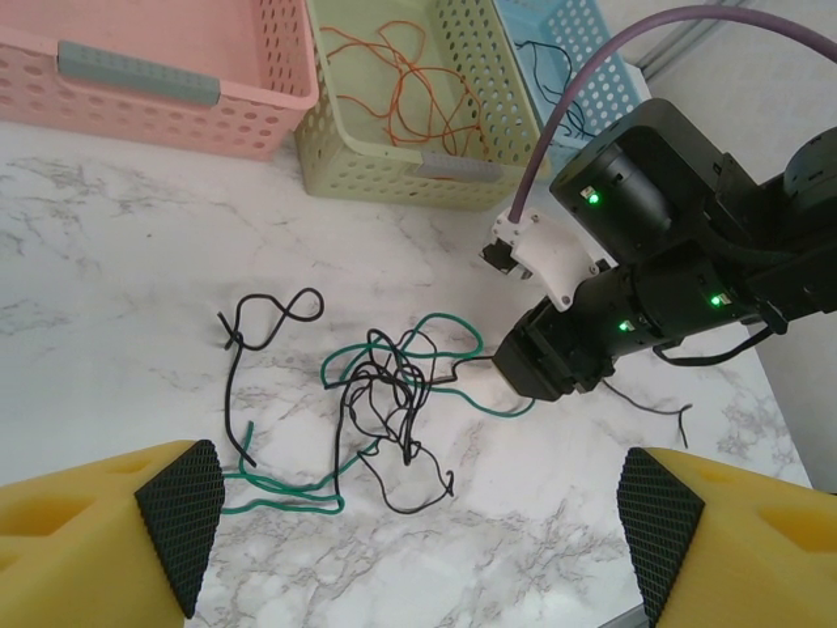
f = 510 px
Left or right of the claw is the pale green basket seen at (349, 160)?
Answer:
Left
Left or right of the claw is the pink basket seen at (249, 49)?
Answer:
Left
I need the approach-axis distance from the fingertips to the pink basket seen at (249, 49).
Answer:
40.7 centimeters
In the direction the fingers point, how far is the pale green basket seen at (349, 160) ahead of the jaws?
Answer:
29.8 centimeters
